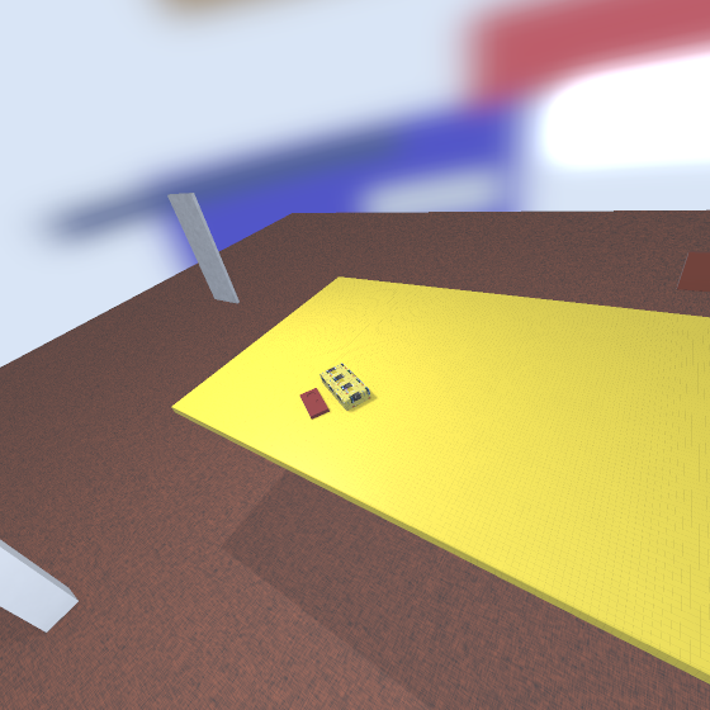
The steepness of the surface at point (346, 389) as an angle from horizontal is 0 deg.
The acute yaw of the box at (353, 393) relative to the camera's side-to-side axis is 60 deg.
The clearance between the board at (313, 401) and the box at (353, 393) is 28 mm.
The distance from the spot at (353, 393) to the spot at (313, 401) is 129 mm.
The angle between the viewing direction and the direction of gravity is 55 deg.
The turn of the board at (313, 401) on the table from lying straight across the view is 66 deg.
